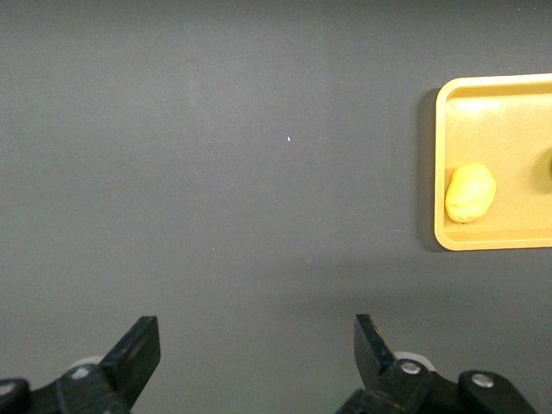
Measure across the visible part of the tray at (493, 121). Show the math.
Real span ~ 26.2 cm
Edges: (493, 77), (493, 248)
Span in pixels = 248 - 77 = 171 px
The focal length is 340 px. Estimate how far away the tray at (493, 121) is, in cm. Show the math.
Distance = focal length * real span / span in pixels = 340 * 26.2 / 171 = 52.1 cm
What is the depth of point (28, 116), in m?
0.539
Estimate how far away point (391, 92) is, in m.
0.525
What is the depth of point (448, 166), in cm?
53.6
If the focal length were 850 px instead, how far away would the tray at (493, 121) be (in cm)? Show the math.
Distance = focal length * real span / span in pixels = 850 * 26.2 / 171 = 130.2 cm
